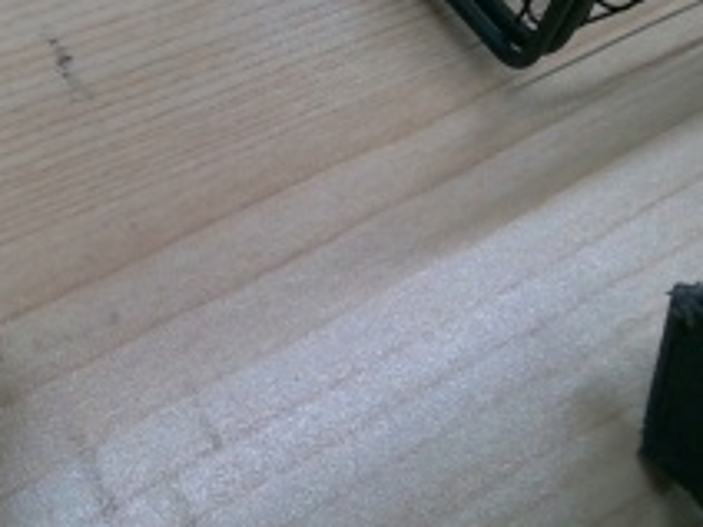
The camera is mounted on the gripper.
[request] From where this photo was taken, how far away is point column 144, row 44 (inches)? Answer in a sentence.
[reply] The distance between the lens and point column 144, row 44 is 4.9in.
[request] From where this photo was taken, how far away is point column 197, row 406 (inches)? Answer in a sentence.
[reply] The distance between the lens and point column 197, row 406 is 3.8in.
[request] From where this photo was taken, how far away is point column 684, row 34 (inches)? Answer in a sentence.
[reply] The distance between the lens and point column 684, row 34 is 5.6in.
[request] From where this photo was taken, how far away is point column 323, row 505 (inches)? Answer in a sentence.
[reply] The distance between the lens and point column 323, row 505 is 3.7in.
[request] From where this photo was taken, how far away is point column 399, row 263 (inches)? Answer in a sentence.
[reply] The distance between the lens and point column 399, row 263 is 4.4in.
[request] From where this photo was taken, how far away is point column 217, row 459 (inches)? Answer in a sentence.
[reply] The distance between the lens and point column 217, row 459 is 3.7in.
